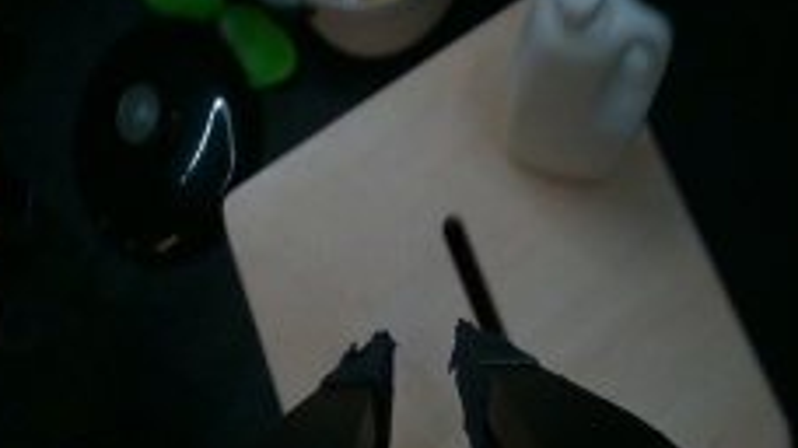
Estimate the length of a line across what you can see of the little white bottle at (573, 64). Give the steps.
Physical span: about 3.6 cm
Edges: (521, 47), (653, 91)
Span in pixels = sqrt((653 - 521)^2 + (91 - 47)^2) = 139 px
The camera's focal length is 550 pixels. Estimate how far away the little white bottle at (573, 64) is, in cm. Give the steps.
Distance = focal length * physical span / span in pixels = 550 * 3.6 / 139 = 14.2 cm
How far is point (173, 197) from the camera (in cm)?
32.1
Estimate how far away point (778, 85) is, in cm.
30.0
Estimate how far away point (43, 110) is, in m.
0.358
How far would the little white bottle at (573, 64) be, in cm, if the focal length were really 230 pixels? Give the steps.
Distance = focal length * physical span / span in pixels = 230 * 3.6 / 139 = 6.0 cm
